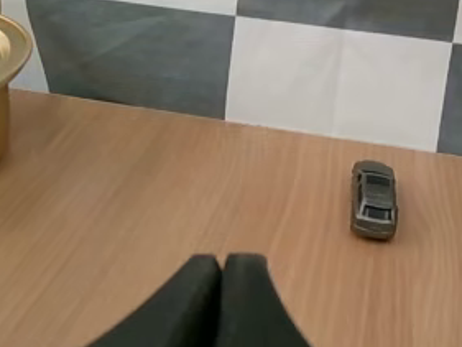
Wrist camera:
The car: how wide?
25 millimetres
